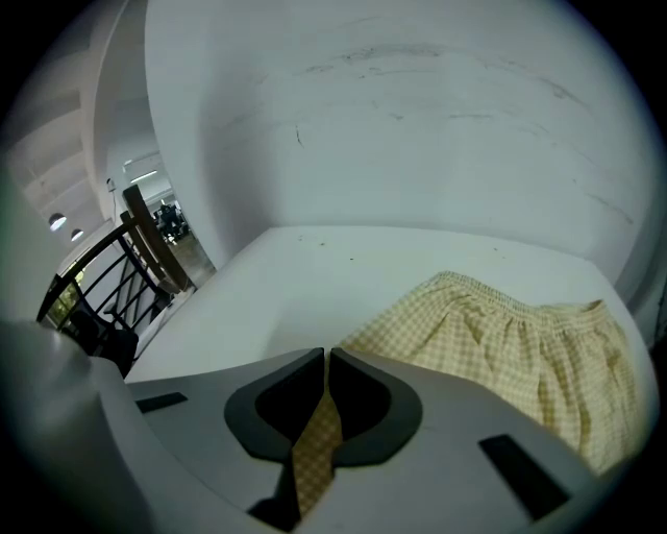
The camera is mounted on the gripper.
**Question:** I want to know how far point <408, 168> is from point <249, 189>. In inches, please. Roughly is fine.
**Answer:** 13

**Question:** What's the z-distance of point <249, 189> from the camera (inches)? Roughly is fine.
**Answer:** 12

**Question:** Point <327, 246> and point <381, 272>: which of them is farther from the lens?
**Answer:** point <327, 246>

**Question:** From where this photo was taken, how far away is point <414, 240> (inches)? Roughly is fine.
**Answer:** 9

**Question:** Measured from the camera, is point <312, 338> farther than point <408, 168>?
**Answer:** No

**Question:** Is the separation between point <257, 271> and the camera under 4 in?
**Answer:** No

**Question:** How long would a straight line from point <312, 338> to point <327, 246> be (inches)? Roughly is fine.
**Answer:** 6

